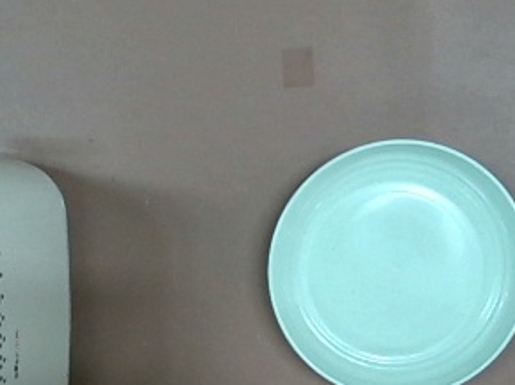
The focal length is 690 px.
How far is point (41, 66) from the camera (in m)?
0.545
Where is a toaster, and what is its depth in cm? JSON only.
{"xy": [9, 316], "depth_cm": 42.8}
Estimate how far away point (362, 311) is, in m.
0.548
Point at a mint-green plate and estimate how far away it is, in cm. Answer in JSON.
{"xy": [400, 270], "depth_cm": 54.3}
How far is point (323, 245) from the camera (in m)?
0.541
